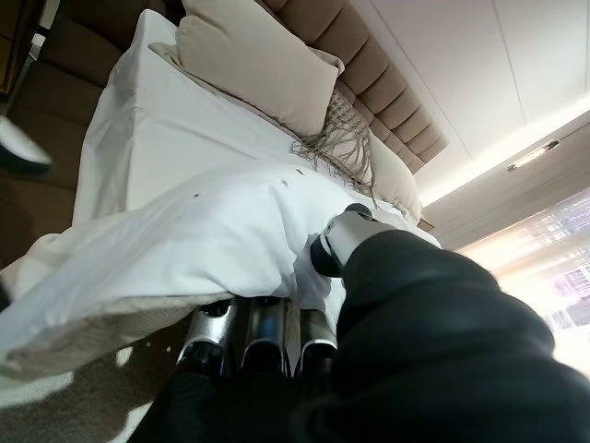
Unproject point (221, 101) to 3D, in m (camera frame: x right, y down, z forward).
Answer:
(-0.198, -0.355, 0.815)

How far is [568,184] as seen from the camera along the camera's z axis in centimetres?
202.3

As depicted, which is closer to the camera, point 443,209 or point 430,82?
point 430,82

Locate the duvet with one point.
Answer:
(185,232)

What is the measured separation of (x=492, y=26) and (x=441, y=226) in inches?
68.64

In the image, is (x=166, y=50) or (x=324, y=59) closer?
(x=166, y=50)

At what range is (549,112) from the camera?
6.392 feet

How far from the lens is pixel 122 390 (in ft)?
0.951

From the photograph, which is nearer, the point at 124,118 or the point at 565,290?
the point at 124,118

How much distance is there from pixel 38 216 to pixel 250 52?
69.5cm

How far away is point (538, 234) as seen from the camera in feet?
7.099

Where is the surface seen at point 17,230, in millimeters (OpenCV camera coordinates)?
(-453, 11, 466)

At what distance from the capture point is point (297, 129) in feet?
3.437

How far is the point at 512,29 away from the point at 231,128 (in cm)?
160.9

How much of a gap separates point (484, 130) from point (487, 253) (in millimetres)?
1092

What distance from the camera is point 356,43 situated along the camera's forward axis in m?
1.185

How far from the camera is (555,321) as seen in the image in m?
2.048

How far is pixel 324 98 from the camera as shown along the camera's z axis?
110.8cm
